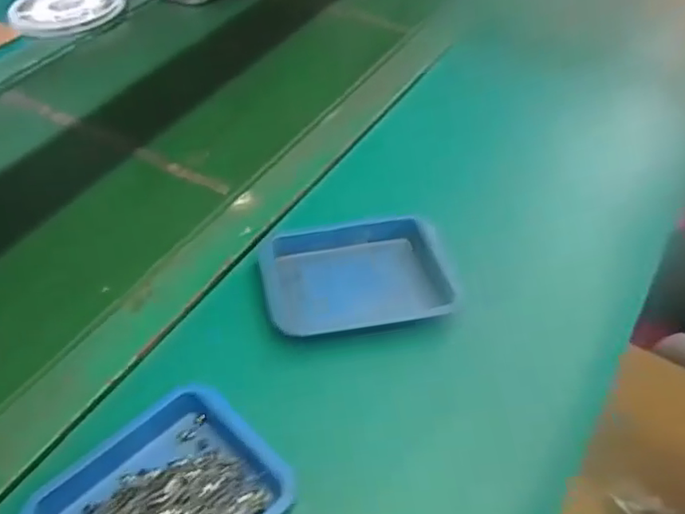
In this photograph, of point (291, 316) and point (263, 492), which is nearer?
point (263, 492)

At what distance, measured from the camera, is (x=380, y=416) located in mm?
538

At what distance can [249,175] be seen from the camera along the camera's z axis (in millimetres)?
631

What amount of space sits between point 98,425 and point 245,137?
374mm

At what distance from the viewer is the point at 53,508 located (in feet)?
1.198

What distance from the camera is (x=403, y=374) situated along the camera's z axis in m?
0.547

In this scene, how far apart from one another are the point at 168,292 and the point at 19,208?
27.0 cm

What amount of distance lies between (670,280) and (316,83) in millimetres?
666

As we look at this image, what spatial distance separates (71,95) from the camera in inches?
37.06

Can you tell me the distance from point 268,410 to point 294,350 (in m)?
0.056

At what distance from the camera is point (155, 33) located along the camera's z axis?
1016mm

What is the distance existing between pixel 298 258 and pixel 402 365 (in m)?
0.131

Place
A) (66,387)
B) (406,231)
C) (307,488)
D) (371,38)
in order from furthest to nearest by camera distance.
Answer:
(371,38)
(406,231)
(307,488)
(66,387)

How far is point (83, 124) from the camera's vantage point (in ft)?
2.271

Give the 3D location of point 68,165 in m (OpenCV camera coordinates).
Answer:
(-0.333, -0.111, 0.690)

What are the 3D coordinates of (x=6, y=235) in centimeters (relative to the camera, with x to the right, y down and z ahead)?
(-38.7, -2.5, 64.2)

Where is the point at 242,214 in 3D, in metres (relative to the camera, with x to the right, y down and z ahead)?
(-0.100, -0.041, 0.581)

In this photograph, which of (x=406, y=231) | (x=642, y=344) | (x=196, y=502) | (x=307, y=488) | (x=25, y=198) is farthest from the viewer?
(x=642, y=344)

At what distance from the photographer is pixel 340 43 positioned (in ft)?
2.858

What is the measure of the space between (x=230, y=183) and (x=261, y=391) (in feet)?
0.753

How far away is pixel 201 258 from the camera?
542 mm

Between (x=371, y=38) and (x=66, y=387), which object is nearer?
(x=66, y=387)
